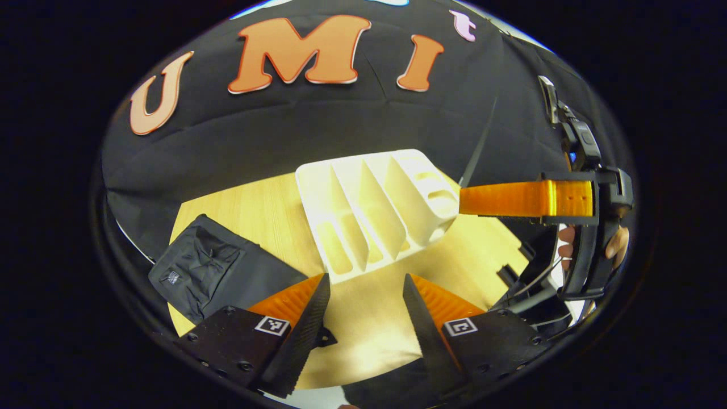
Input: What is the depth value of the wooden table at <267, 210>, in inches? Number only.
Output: 21.3
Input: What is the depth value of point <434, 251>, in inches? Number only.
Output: 18.9
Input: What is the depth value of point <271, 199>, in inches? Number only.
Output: 22.8
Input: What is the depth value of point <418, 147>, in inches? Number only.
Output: 35.5
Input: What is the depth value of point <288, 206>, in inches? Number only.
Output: 22.1
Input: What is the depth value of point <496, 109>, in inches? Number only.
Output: 27.9
